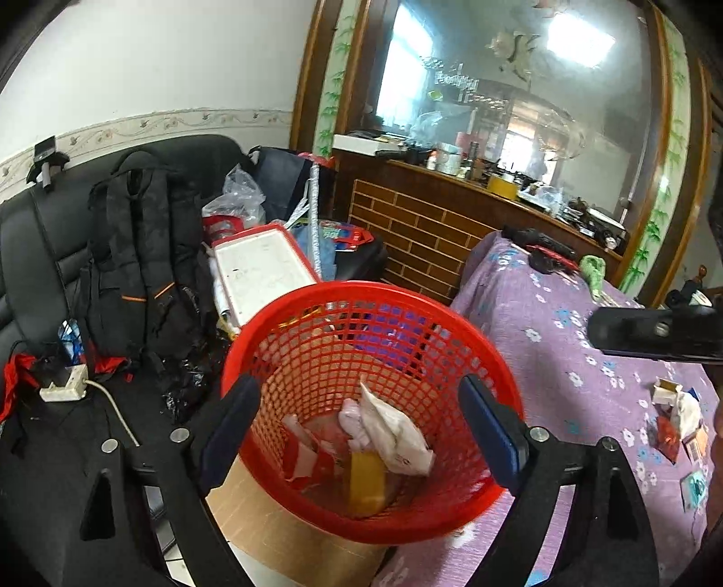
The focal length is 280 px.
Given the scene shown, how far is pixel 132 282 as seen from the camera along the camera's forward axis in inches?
17.70

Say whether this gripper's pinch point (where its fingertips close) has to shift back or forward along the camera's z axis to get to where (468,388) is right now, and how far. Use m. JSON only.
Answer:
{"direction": "back", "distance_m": 0.030}

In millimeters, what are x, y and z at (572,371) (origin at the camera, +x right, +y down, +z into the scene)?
(256, 86, 253)

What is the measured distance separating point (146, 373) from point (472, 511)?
0.67m

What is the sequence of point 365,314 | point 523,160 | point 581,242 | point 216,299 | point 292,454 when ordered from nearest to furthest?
1. point 292,454
2. point 365,314
3. point 216,299
4. point 581,242
5. point 523,160

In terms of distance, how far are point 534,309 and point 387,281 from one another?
0.81m

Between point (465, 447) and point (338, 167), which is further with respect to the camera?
point (338, 167)

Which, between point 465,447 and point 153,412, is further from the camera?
point 153,412

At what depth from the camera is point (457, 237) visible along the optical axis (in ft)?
2.94

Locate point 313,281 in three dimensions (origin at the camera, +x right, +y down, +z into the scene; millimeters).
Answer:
(-109, -45, 648)

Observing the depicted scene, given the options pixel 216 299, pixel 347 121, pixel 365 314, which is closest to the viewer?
pixel 365 314

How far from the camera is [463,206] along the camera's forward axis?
2.769 feet

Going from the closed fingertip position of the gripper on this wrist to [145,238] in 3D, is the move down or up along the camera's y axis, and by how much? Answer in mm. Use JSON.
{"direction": "up", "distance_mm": 165}

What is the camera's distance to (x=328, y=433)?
0.28m

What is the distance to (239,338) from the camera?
0.542 feet

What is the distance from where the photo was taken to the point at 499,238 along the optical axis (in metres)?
0.63

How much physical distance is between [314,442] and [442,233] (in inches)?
33.38

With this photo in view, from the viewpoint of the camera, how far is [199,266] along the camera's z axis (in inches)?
21.90

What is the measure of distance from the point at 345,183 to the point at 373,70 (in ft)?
1.81

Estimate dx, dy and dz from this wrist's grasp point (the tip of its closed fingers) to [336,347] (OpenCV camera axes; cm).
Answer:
(-2.1, 1.0, 13.2)

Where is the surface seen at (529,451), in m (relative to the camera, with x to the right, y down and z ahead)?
(0.051, 0.045, 0.062)

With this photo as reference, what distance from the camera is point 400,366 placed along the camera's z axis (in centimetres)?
27.4

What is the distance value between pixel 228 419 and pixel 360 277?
836mm

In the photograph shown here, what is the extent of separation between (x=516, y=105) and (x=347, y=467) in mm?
1185

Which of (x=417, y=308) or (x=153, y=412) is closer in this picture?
(x=417, y=308)

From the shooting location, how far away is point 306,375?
25.3cm

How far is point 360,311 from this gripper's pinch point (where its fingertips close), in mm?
120
